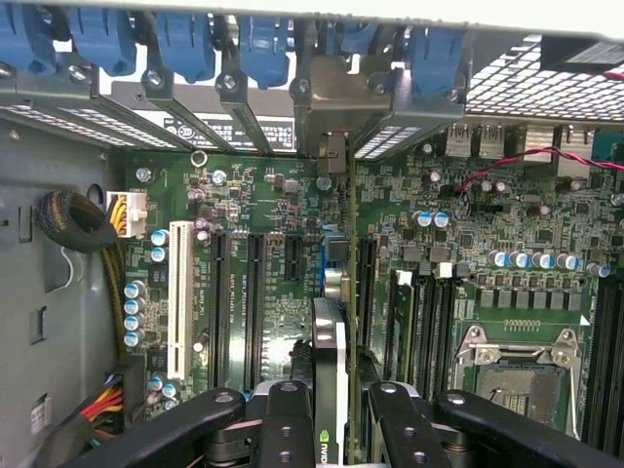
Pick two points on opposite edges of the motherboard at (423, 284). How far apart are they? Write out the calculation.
True span ≈ 27.2 cm
Endpoints: (126, 270), (596, 293)
Span in pixels = sqrt((596 - 126)^2 + (293 - 270)^2) = 471 px
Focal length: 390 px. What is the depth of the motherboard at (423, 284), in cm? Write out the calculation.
Distance = focal length * true span / span in pixels = 390 * 27.2 / 471 = 22.5 cm
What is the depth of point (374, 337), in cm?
22.1
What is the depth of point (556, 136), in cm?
18.9
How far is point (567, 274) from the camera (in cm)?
22.2
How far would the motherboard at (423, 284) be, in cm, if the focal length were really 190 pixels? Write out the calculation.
Distance = focal length * true span / span in pixels = 190 * 27.2 / 471 = 11.0 cm
